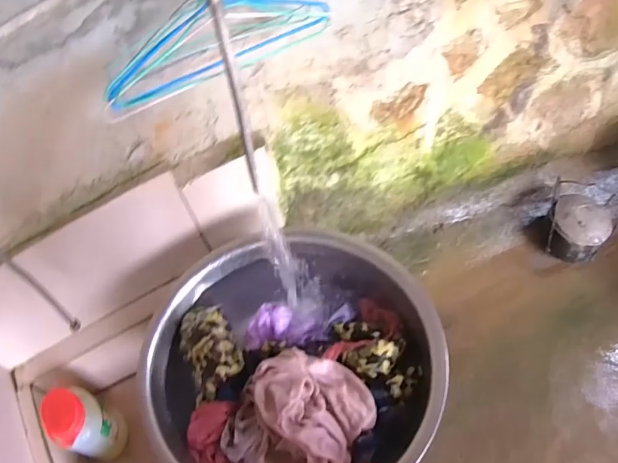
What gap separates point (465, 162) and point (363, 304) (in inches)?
29.91

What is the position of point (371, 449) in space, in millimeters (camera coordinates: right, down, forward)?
(110, 436, 852)

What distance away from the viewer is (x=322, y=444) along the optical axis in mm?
824

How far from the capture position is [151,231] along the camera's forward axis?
3.671 feet

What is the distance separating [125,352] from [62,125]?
72.1 cm

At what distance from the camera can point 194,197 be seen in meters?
1.123

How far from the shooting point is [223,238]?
1.269 meters

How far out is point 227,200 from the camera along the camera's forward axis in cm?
114.8

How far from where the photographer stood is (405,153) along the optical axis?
139.1 centimetres

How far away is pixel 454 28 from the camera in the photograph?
1100mm

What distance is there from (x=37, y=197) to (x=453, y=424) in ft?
4.485

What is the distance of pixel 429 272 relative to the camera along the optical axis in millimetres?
1621

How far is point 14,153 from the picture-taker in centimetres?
88.2

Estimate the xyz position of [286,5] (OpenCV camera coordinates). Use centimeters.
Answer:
(-6.0, -42.3, 80.8)

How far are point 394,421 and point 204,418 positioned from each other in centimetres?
39.6

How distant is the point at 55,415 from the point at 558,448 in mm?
1521

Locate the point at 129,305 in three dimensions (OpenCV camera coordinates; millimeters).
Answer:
(-515, 206, 1239)
